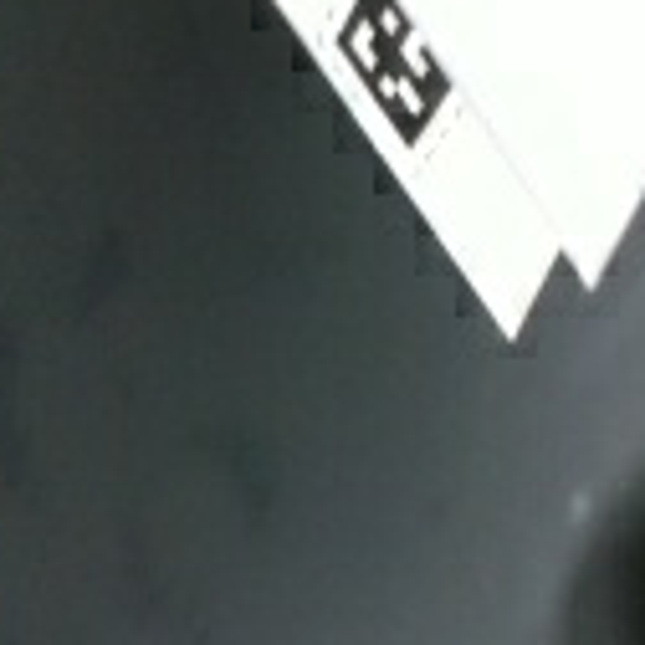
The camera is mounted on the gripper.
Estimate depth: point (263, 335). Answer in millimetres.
Approximately 183 millimetres.
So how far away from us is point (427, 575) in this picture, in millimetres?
Its depth is about 193 millimetres.
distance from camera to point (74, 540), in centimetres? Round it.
Point (74, 540) sits about 19 centimetres away.
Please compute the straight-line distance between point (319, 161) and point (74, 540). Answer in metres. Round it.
It's about 0.08 metres.
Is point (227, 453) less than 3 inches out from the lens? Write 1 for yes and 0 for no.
0
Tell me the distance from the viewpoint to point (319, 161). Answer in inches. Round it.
Somewhere near 7 inches.
